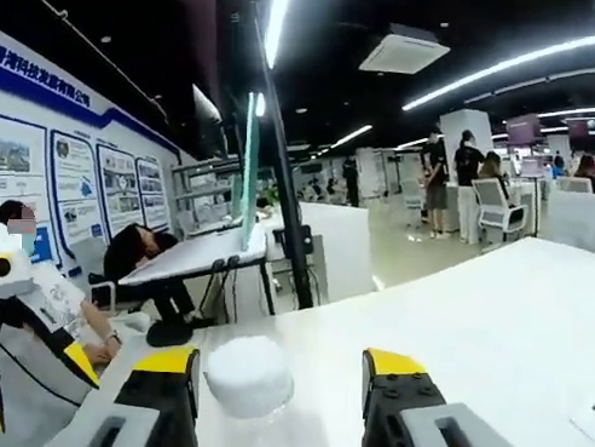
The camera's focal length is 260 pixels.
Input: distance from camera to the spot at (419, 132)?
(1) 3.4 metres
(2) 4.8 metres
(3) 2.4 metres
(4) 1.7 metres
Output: (2) 4.8 metres
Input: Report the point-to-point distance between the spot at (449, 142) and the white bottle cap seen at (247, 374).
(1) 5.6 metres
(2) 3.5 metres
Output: (1) 5.6 metres
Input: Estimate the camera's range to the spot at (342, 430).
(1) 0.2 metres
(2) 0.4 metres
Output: (1) 0.2 metres
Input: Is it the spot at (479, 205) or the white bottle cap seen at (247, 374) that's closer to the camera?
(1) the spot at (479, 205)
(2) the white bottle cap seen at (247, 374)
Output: (2) the white bottle cap seen at (247, 374)
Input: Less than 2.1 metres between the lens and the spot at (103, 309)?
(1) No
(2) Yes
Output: (2) Yes
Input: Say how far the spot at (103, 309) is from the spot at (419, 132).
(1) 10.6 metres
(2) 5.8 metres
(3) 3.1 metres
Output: (2) 5.8 metres
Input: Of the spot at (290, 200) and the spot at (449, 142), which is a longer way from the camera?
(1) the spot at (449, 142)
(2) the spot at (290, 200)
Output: (1) the spot at (449, 142)
